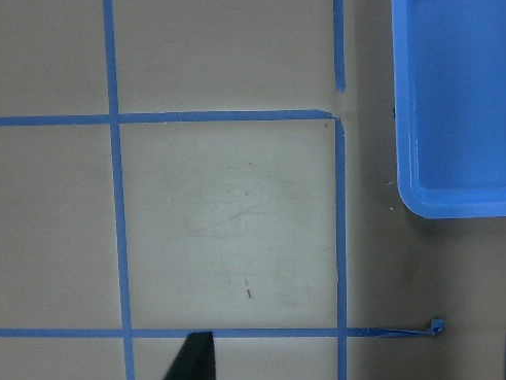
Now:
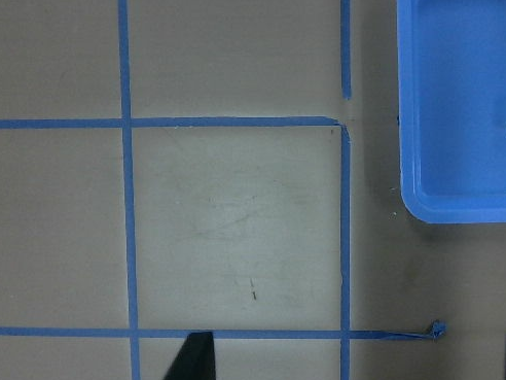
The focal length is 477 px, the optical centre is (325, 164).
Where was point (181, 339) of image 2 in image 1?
[178, 339]
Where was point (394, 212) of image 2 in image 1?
[391, 207]
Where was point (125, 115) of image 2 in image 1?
[113, 111]
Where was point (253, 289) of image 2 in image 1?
[248, 288]
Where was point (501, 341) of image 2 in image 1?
[501, 339]
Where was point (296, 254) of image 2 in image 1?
[291, 251]
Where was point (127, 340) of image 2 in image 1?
[120, 340]
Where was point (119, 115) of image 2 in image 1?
[107, 111]
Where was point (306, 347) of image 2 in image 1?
[303, 345]
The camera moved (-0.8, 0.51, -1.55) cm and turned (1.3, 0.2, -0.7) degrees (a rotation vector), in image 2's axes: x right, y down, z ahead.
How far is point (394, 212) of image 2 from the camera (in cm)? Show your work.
In image 1: (391, 207)
Lens distortion: small
Without the rotation = (391, 207) rotated by (-1.3, -0.2, 0.7) degrees = (389, 219)
Shift in y = 219 - 212 = 7 px, too small to triangulate
Depth by eye: about 52.4 cm
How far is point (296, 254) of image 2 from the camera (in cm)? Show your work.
In image 1: (291, 251)
Lens distortion: small
Without the rotation = (291, 251) rotated by (-1.3, -0.2, 0.7) degrees = (288, 262)
Shift in x = 288 - 296 = -8 px, too small to triangulate
Depth by eye: about 53.2 cm
